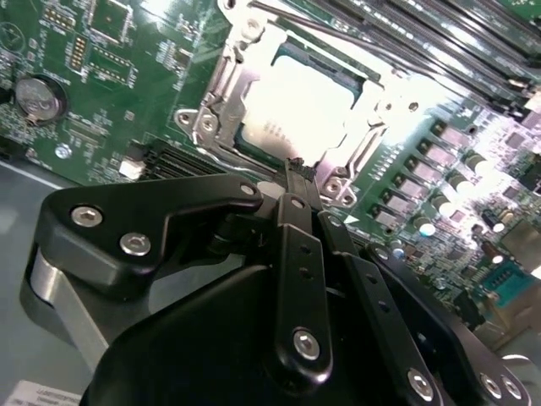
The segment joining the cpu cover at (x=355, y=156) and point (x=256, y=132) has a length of 4.9 centimetres.
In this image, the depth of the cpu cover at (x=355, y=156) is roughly 16.3 centimetres.
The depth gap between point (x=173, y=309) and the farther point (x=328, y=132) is 8.8 centimetres.
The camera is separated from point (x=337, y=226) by 12.5 centimetres.
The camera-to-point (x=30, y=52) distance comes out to 15.4 centimetres.
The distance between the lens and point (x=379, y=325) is 7.8 centimetres.
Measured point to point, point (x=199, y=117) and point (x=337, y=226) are 8.3 centimetres apart.
